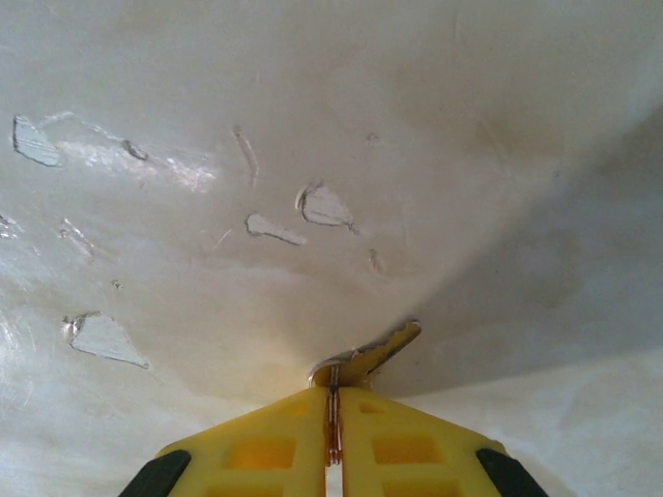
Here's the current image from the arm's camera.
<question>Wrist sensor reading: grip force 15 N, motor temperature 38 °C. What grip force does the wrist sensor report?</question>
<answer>The reported grip force is 15 N.</answer>
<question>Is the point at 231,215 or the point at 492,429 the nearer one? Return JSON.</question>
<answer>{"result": "point at 231,215"}</answer>
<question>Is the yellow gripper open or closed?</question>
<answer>Almost fully closed.</answer>
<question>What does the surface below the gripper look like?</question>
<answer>It is a pale, slightly shiny surface with scuffs and chipped or torn patches.</answer>
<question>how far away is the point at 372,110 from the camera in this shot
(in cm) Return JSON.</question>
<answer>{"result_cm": 6}</answer>
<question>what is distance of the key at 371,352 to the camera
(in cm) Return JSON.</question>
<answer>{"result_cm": 9}</answer>
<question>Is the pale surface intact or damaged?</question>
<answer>It is damaged, with several patches where the top layer has come off.</answer>
